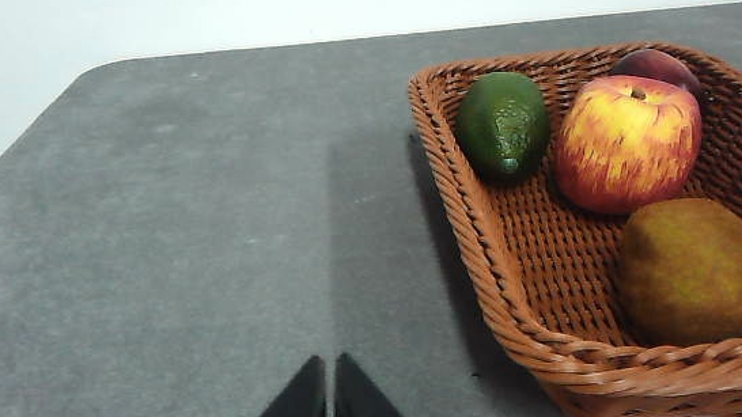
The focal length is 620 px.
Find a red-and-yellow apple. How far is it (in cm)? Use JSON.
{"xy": [629, 135], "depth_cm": 30.3}
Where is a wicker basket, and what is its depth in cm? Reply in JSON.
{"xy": [540, 257], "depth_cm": 31.9}
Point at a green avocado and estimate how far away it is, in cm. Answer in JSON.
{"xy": [503, 125], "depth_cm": 35.6}
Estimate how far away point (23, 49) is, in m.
0.698
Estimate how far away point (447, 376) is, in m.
0.271
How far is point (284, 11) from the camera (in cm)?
68.4
